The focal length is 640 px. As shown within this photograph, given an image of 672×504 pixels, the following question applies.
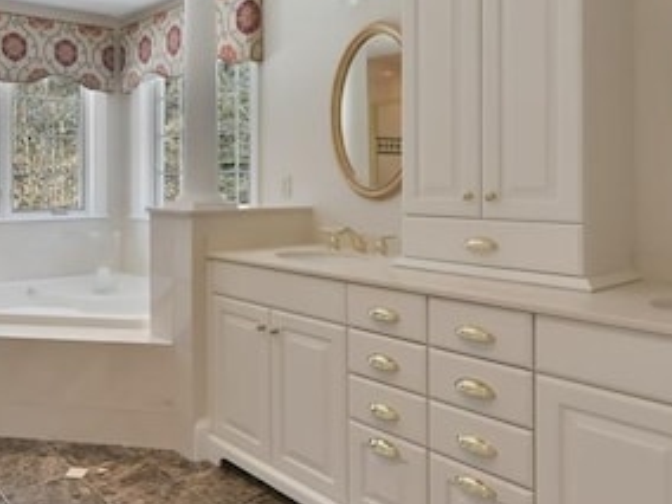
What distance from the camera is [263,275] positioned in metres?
2.49

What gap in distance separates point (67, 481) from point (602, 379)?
76.7 inches

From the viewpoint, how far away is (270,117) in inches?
135

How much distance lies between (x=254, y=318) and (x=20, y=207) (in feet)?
8.11

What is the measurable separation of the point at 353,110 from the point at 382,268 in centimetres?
99

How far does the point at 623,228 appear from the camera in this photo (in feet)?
7.03

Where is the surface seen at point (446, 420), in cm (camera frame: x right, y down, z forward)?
(28, 47, 197)

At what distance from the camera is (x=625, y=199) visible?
7.05 ft

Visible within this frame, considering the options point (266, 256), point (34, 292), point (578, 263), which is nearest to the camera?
point (578, 263)

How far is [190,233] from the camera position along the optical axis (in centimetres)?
267

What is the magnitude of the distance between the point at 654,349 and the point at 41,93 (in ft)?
13.0

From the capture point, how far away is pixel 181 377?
2789mm

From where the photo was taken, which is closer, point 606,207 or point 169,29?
point 606,207

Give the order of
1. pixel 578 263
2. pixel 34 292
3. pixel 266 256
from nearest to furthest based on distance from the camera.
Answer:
1. pixel 578 263
2. pixel 266 256
3. pixel 34 292

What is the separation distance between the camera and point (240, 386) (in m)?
2.63

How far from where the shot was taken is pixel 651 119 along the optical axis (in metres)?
2.14

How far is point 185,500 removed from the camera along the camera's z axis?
2.43 metres

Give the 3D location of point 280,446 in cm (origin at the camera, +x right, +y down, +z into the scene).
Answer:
(-23, 72, 247)

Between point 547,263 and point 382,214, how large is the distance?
1073 mm

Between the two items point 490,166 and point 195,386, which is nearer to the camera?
point 490,166

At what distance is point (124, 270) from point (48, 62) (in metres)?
1.58

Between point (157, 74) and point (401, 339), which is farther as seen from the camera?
point (157, 74)

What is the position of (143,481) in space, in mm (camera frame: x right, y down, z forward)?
(-788, 915, 2536)
